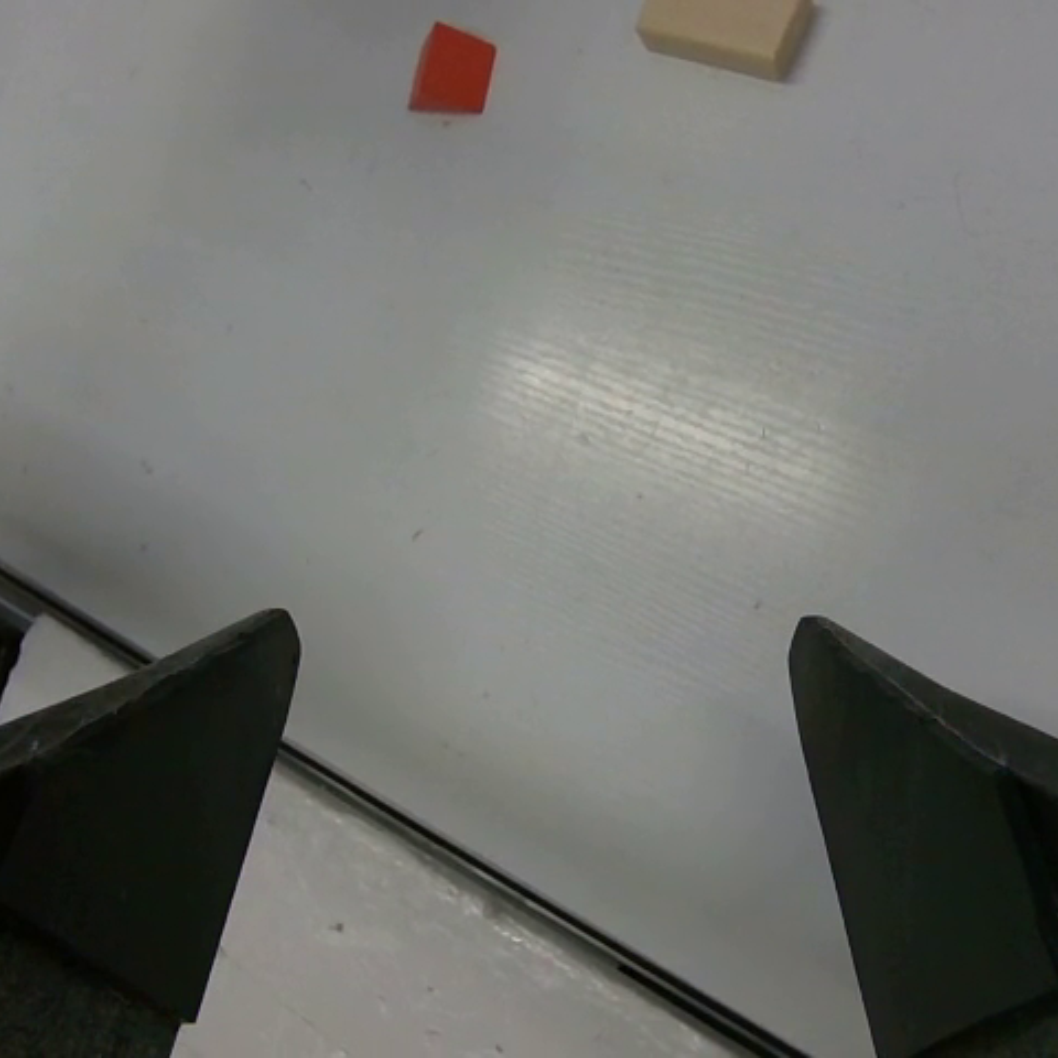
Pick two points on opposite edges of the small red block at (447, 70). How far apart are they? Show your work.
Real span: about 3.2 cm
Edges: (416, 64), (489, 80)
Span in pixels = sqrt((489 - 416)^2 + (80 - 64)^2) = 75 px
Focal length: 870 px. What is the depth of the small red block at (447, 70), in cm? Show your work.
Depth = focal length * real span / span in pixels = 870 * 3.2 / 75 = 37.1 cm
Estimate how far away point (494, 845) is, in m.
0.340
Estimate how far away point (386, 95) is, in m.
0.386
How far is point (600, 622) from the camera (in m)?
0.328
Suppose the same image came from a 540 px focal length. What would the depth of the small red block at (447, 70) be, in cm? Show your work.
Depth = focal length * real span / span in pixels = 540 * 3.2 / 75 = 23.0 cm
